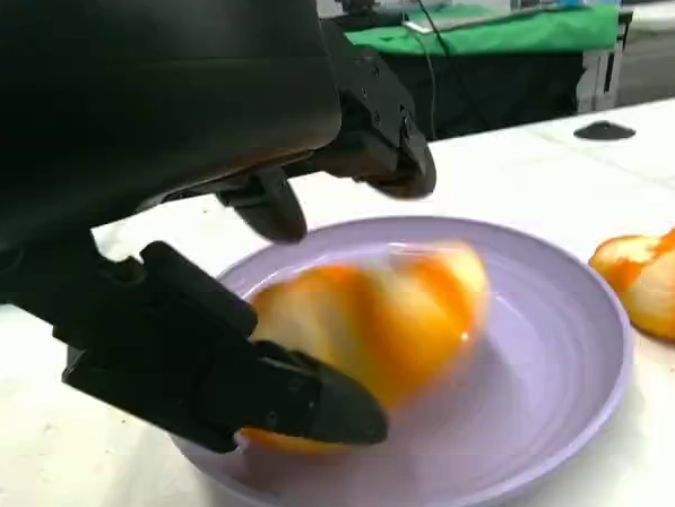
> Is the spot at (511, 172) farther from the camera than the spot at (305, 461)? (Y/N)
Y
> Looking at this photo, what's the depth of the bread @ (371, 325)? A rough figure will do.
15 cm
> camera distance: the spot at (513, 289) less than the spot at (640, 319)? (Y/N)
N
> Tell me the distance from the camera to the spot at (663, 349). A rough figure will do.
19 cm
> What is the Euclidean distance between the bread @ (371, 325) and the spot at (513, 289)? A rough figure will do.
11 cm
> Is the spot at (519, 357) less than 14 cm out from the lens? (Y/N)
N
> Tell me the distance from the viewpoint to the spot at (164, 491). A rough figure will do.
17 cm
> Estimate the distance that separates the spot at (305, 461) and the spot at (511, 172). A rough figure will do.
33 cm
